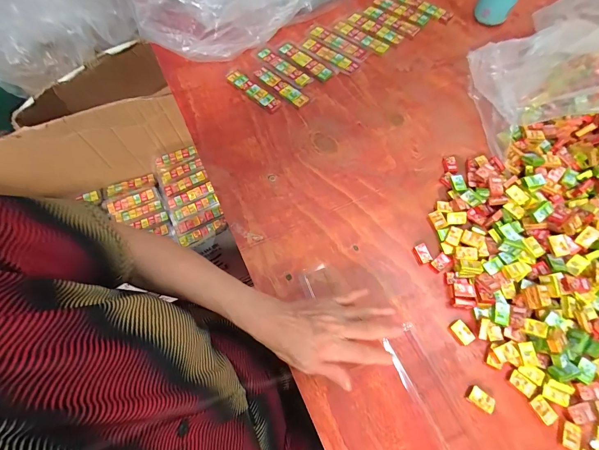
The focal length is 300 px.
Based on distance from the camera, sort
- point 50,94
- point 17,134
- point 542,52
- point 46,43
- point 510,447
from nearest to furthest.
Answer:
point 510,447 → point 542,52 → point 17,134 → point 50,94 → point 46,43

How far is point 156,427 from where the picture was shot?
231 mm

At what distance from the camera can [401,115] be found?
19.65 inches

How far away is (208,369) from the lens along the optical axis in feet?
0.99

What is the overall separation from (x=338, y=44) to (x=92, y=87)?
2.723ft

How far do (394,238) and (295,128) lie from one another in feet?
0.80

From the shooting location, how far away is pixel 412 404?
1.110 feet

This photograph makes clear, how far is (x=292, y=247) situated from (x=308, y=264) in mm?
33

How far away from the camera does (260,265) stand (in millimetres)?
414

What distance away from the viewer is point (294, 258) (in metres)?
0.41

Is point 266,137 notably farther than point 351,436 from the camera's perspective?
Yes

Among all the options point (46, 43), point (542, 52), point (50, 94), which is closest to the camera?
point (542, 52)

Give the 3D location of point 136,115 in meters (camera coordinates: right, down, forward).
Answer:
(-0.361, -0.243, 0.660)

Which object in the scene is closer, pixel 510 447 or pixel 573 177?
pixel 510 447

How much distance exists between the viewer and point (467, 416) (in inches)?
13.13

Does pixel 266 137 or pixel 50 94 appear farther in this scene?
pixel 50 94

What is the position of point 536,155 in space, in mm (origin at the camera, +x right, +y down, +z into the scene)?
(340, -99, 427)

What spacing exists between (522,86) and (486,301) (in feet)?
1.10

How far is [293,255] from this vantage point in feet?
1.37

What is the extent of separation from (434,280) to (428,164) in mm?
184

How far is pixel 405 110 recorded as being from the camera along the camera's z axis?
0.50m

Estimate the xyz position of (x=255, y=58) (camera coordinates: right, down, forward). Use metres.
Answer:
(-0.084, -0.315, 0.565)

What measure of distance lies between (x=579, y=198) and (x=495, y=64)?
0.22 meters
